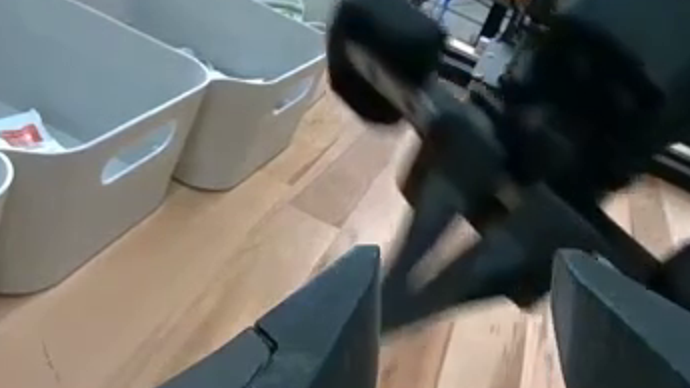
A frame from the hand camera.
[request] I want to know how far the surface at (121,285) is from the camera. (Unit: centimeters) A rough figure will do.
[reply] 32 cm.
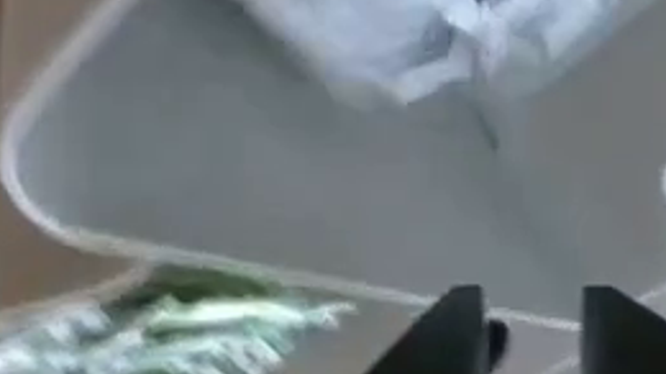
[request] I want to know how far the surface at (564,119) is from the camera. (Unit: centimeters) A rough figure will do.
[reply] 26 cm.
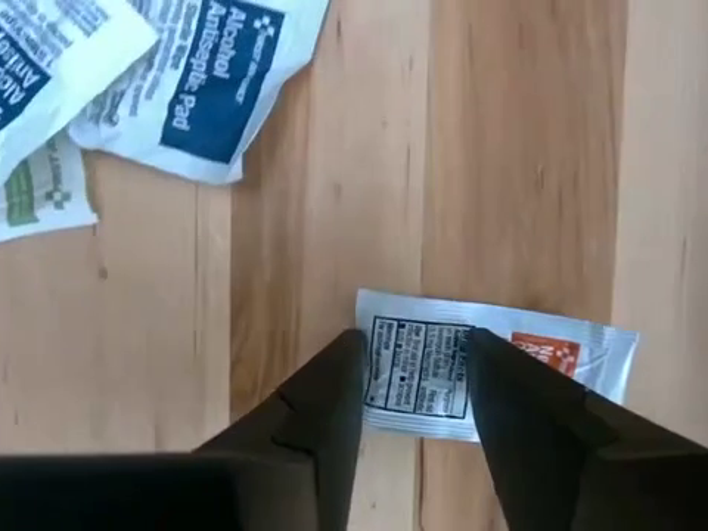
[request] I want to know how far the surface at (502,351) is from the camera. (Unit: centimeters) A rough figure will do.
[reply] 9 cm.
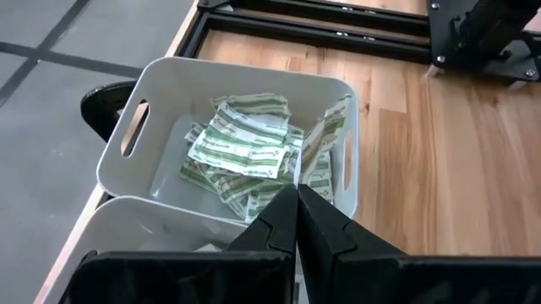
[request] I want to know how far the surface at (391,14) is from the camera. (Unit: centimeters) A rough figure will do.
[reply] 38 cm.
